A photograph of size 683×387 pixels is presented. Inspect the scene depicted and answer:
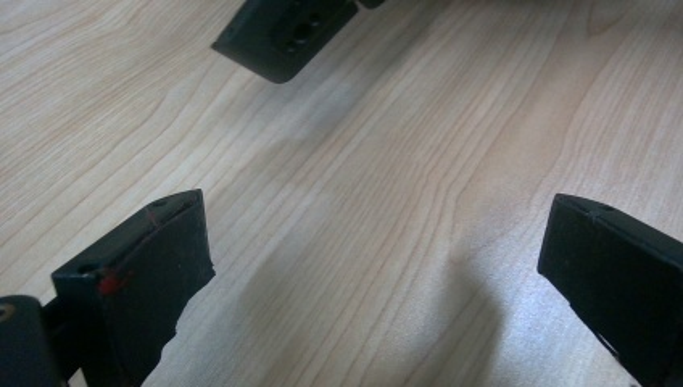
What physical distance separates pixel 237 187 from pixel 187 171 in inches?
0.81

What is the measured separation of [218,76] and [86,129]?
56 millimetres

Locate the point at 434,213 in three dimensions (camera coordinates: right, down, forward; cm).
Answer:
(3.2, 0.7, 12.0)

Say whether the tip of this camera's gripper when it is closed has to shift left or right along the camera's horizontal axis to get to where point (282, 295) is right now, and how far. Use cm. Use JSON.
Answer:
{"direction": "left", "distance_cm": 2.9}

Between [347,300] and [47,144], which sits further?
[47,144]

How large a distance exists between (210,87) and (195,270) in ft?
0.295

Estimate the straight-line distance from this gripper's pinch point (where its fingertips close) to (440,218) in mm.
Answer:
25

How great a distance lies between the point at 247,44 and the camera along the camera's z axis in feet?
0.320

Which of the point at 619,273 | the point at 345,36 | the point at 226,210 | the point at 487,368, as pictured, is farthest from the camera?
the point at 345,36

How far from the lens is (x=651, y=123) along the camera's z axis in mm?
135

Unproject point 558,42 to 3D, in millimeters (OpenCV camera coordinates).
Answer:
(97, -67, 153)

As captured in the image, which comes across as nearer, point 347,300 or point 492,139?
point 347,300

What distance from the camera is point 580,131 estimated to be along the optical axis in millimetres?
134

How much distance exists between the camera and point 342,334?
10.4cm

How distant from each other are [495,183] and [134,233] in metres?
0.112

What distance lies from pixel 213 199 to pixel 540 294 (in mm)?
112

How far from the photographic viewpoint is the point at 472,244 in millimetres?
115

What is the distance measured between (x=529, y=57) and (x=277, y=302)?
0.470 feet

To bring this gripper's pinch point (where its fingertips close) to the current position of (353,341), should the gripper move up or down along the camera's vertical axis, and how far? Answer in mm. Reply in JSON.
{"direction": "down", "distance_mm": 37}

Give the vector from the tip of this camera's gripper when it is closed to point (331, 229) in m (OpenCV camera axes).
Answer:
(-0.014, 0.006, 0.006)

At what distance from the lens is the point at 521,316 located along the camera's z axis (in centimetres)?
10.6

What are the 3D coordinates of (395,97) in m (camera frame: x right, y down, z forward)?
(0.023, -0.039, 0.141)

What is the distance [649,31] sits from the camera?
6.10 inches

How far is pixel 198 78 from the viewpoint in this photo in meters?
0.147

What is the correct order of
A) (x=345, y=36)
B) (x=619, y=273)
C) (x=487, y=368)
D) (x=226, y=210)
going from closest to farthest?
(x=619, y=273), (x=487, y=368), (x=226, y=210), (x=345, y=36)

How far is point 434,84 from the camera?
0.472ft
